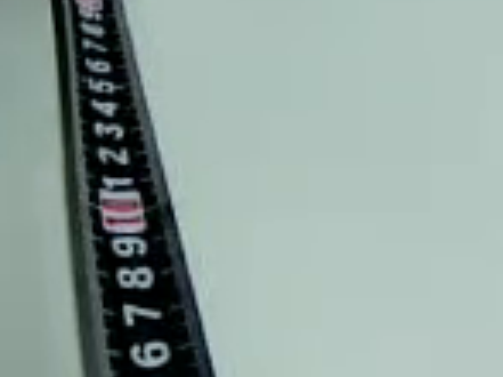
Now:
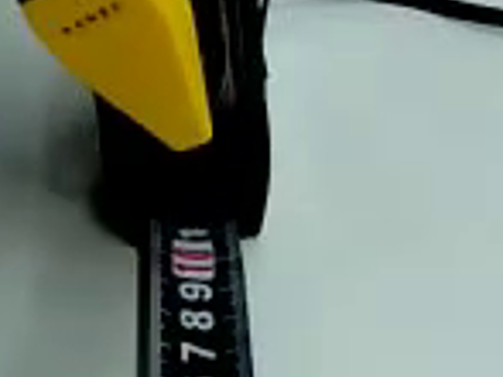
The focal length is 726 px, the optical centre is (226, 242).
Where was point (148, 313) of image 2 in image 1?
out of view
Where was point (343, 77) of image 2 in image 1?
out of view
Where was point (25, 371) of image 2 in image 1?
out of view
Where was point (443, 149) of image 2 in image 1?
out of view
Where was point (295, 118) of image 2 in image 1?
out of view
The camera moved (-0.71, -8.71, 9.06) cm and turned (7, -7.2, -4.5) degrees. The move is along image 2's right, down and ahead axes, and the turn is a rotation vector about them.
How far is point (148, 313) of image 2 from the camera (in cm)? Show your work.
Same point in image 1: out of view, so can't triangulate
Estimated depth ≈ 16.8 cm
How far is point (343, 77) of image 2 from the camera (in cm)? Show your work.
Same point in image 1: out of view, so can't triangulate
Estimated depth ≈ 25.6 cm
